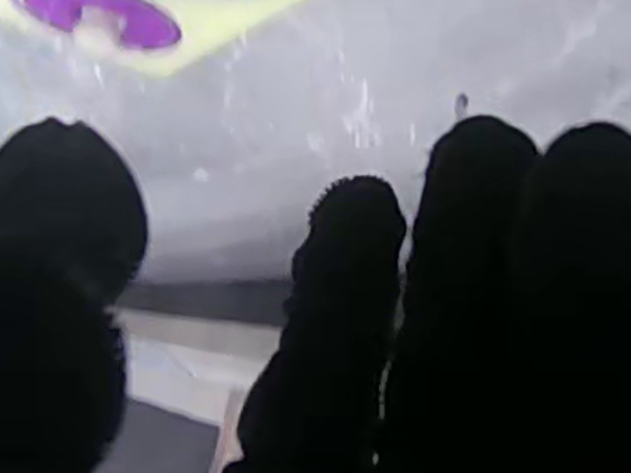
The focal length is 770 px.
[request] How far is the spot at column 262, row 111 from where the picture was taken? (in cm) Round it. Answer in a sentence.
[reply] From the viewpoint of this photo, the spot at column 262, row 111 is 29 cm away.
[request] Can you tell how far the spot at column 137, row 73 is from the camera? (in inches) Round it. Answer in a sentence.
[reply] The camera sees the spot at column 137, row 73 at a depth of 11 in.
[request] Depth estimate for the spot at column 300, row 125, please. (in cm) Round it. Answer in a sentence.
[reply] From the lens, the spot at column 300, row 125 is about 31 cm away.
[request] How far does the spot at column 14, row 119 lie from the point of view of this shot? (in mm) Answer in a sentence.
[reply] Looking through the camera, the spot at column 14, row 119 is about 350 mm away.
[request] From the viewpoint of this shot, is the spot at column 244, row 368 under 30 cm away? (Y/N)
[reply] N
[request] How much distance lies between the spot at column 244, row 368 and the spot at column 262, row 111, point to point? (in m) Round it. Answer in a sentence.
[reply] The spot at column 262, row 111 lies at a distance from the spot at column 244, row 368 of about 0.42 m.
